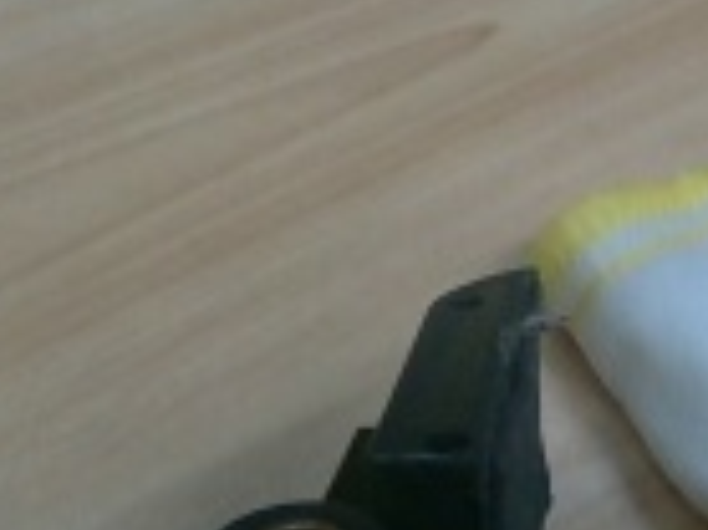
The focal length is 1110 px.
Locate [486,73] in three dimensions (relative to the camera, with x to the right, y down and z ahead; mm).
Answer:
(22, -31, 180)

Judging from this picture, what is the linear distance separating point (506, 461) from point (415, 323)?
7.5 cm

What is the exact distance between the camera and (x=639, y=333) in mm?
137

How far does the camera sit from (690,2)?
7.46 inches

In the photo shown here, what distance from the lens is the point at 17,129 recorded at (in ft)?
0.579

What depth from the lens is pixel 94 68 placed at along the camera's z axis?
184mm

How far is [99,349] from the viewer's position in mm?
154

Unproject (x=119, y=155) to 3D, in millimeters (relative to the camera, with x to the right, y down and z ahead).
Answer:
(-32, -16, 173)

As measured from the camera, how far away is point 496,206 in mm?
165

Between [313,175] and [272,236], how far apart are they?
0.041ft

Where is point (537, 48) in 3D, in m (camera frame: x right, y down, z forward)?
(0.031, -0.036, 0.184)

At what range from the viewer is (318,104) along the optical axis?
6.99 inches

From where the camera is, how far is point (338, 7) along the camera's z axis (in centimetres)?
19.0

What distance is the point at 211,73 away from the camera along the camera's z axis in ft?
0.597

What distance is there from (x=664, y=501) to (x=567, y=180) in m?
0.054
